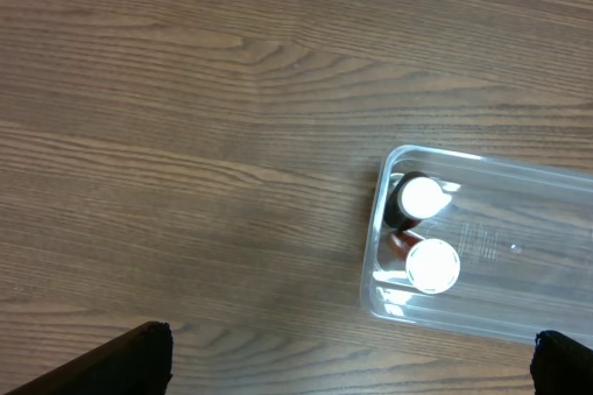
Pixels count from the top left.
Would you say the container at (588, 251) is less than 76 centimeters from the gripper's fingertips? yes
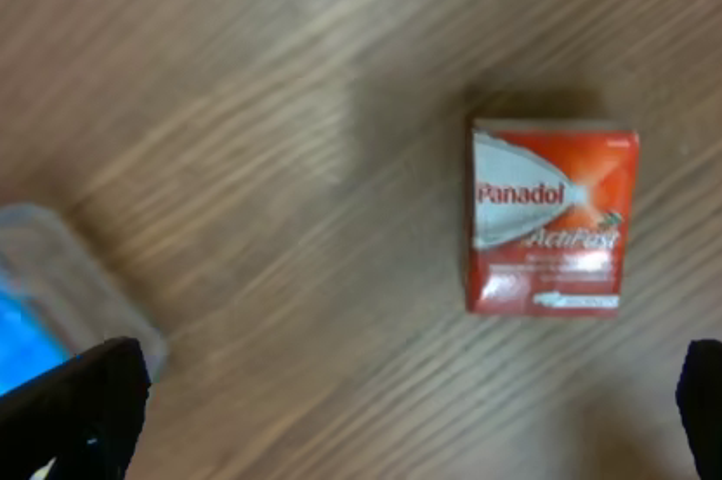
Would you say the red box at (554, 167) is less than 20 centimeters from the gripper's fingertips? yes
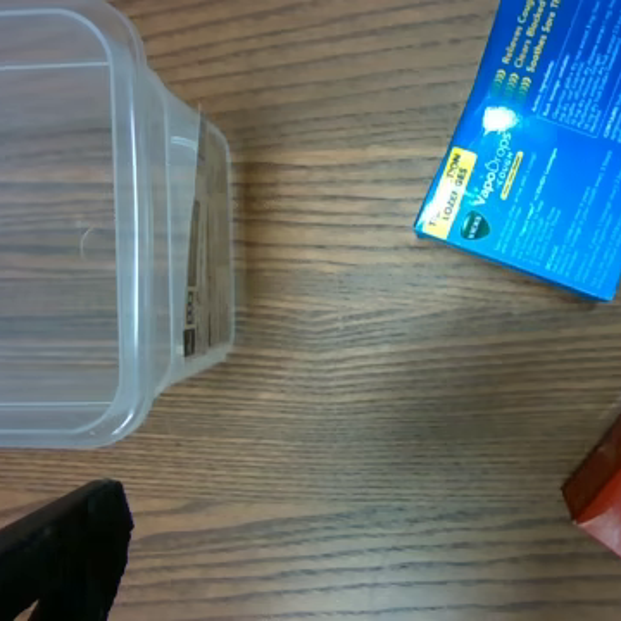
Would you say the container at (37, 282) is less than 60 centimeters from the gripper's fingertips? yes
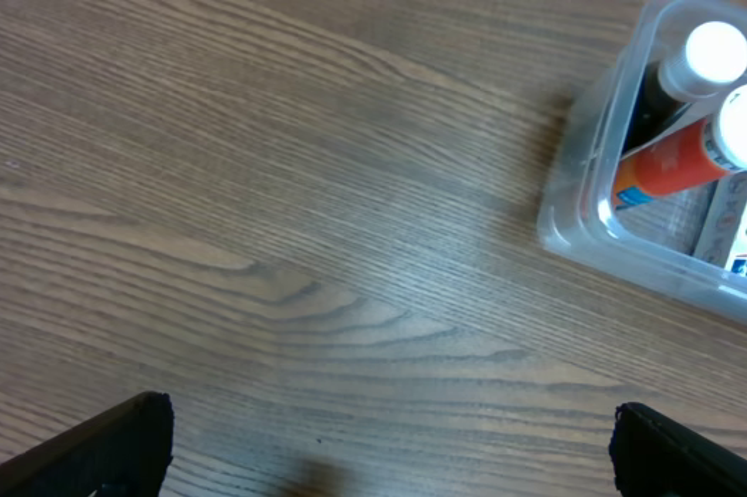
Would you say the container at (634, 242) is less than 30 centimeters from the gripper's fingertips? yes
